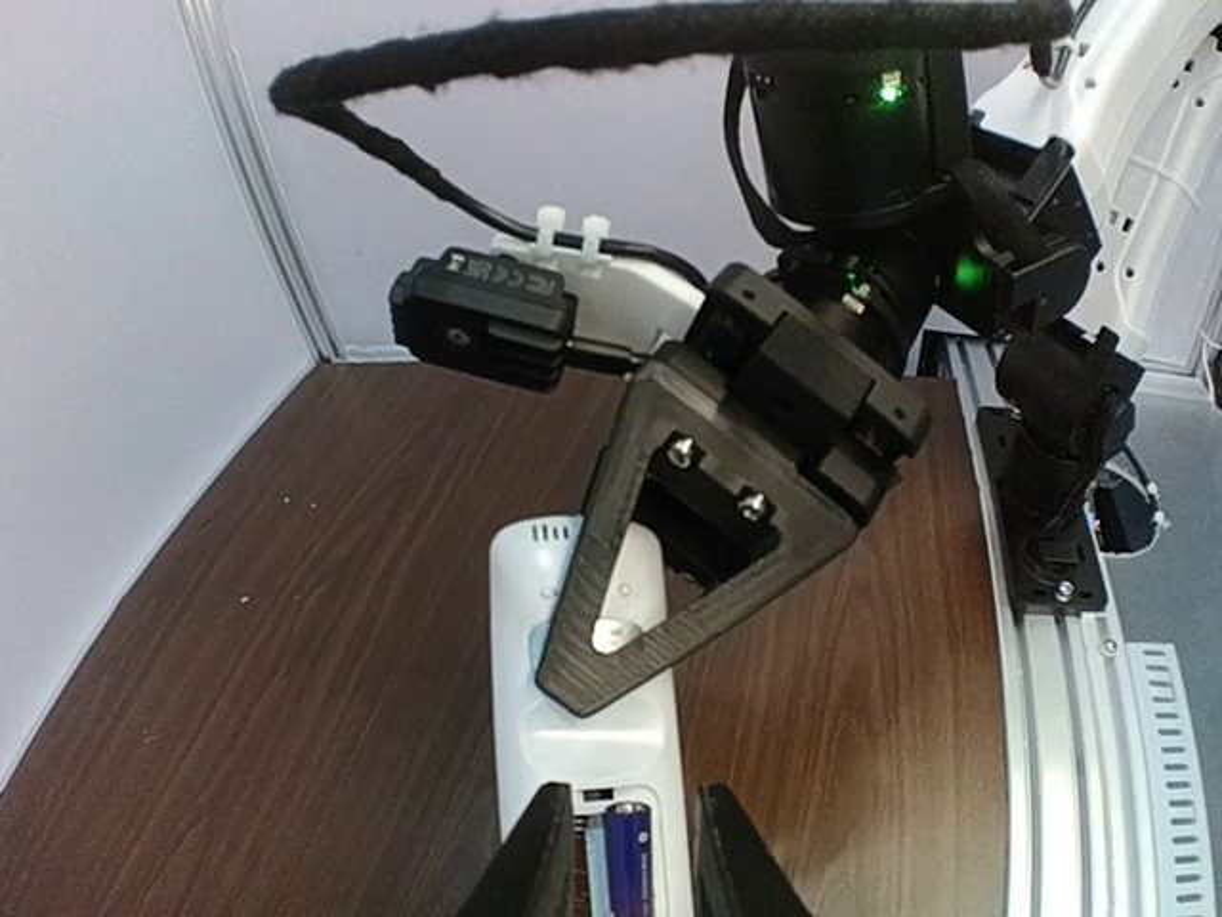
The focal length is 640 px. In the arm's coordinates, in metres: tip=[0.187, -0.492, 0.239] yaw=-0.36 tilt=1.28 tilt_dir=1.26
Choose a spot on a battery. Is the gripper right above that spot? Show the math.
Battery: at (625, 820)
Where the gripper would land: (664, 878)
Error right in the image ≈ -0.008 m
Error up in the image ≈ 0.012 m
Image right, in the arm's axes = (cos(yaw), sin(yaw)) = (cos(-0.36), sin(-0.36)) = (0.936, -0.352)
Image up, in the arm's axes = (-sin(yaw), cos(yaw)) = (0.352, 0.936)
Move = error right × image right + error up × image up = -0.008 × (0.936, -0.352) + 0.012 × (0.352, 0.936) = (-0.003, 0.014) m
Target = tip + move = (0.187, -0.492) + (-0.003, 0.014) = (0.184, -0.478) m
Distance to move = √((-0.003)² + 0.014²) = 0.014 m
Lined up (within 0.02 m)? 0.014 < 0.02, so yes
